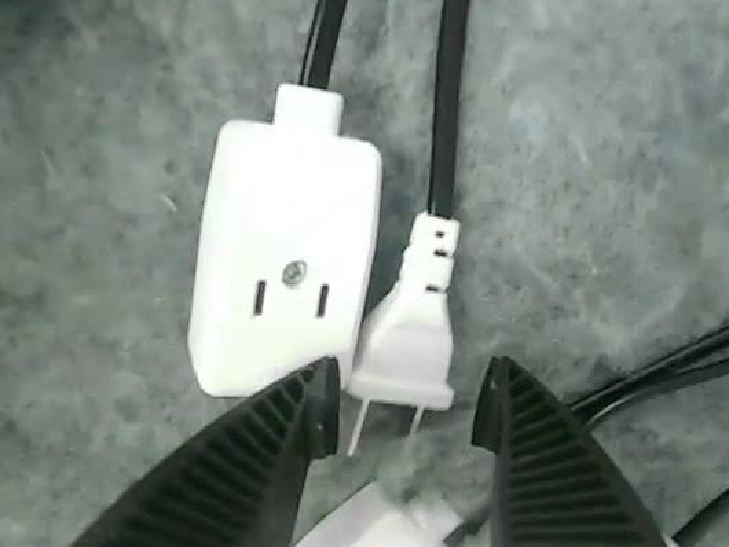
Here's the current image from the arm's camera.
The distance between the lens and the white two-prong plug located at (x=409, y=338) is 11.8 centimetres.
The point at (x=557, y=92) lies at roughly 12.7 centimetres from the camera.
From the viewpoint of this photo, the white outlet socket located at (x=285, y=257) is 11.0 centimetres away.
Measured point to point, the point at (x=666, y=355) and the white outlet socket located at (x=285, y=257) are 9.0 centimetres apart.
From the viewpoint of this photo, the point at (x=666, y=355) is 13.9 centimetres away.
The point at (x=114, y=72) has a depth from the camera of 12.0 centimetres.
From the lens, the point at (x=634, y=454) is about 14.5 centimetres away.
